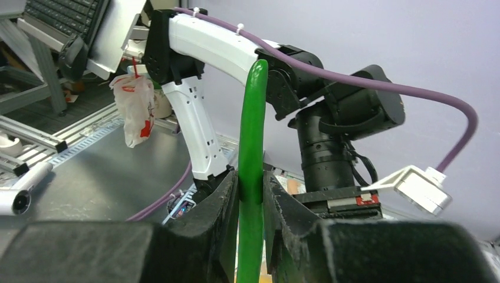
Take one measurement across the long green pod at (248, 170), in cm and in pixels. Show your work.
Actual size ≈ 1.3 cm
Opposite edges: (238, 170), (262, 171)
Apparent size = √((262 − 238)² + (171 − 170)²) = 24 px
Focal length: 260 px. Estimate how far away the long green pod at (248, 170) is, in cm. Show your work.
Depth = focal length × actual size ÷ apparent size = 260 × 1.3 ÷ 24 = 14.1 cm
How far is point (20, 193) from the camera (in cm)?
52.5
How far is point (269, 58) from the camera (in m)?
0.297
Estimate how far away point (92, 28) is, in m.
0.556
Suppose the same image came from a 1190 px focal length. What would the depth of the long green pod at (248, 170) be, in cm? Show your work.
Depth = focal length × actual size ÷ apparent size = 1190 × 1.3 ÷ 24 = 64.5 cm
